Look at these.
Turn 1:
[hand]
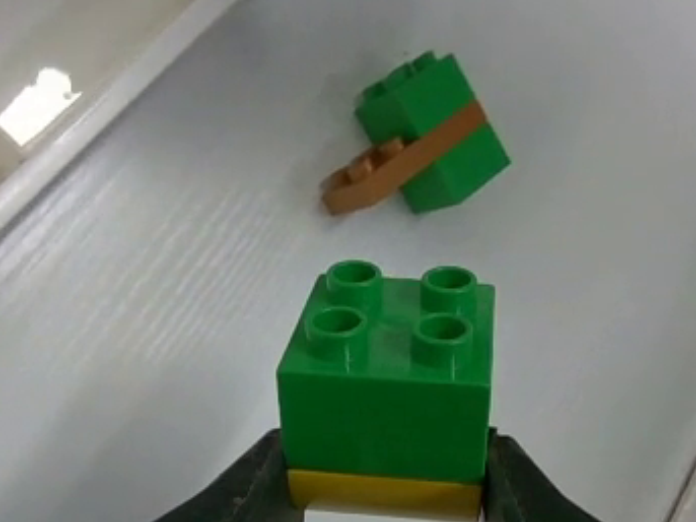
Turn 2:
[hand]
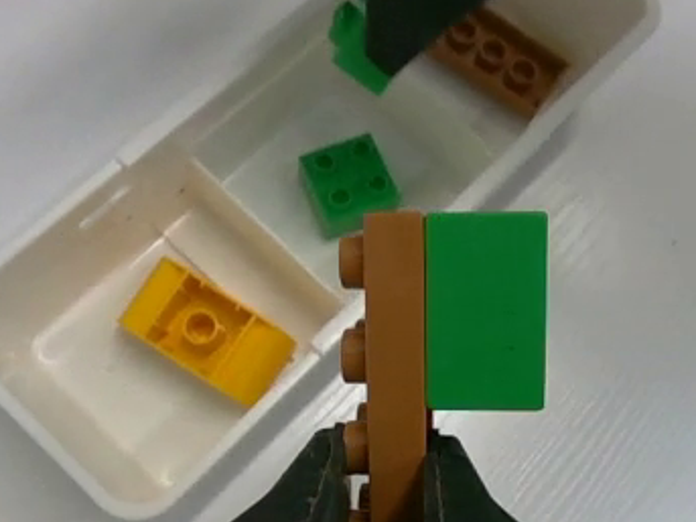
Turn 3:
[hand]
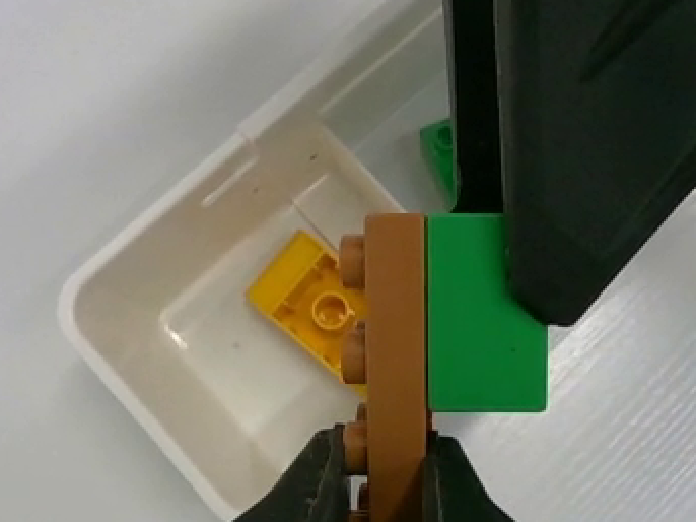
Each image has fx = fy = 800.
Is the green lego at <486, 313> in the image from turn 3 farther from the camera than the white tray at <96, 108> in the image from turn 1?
no

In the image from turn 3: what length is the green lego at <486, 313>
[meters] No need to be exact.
0.03

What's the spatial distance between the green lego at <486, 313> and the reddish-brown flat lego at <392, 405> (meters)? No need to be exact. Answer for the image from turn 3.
0.02

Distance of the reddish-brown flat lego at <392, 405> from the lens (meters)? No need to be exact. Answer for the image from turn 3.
0.12

